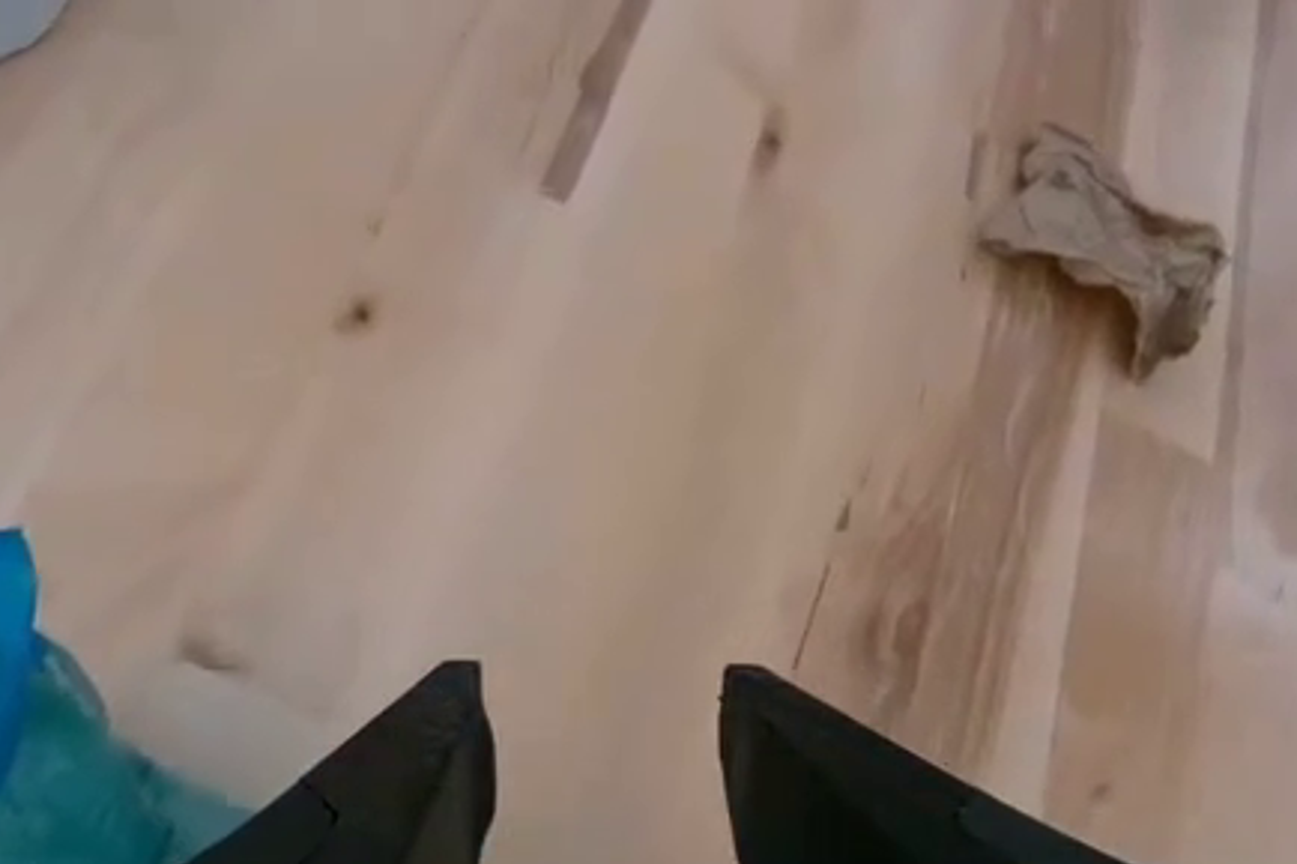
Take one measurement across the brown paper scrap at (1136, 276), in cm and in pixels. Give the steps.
Real size: about 6.9 cm
Endpoints: (1015, 195), (1204, 322)
Apparent size = sqrt((1204 - 1015)^2 + (322 - 195)^2) = 228 px
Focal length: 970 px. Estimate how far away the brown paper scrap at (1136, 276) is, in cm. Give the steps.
Depth = focal length * real size / apparent size = 970 * 6.9 / 228 = 29.4 cm
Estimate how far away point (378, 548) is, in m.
0.232
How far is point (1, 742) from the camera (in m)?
0.114
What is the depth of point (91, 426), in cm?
22.3
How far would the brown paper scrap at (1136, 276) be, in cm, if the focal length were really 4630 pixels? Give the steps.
Depth = focal length * real size / apparent size = 4630 * 6.9 / 228 = 140.1 cm
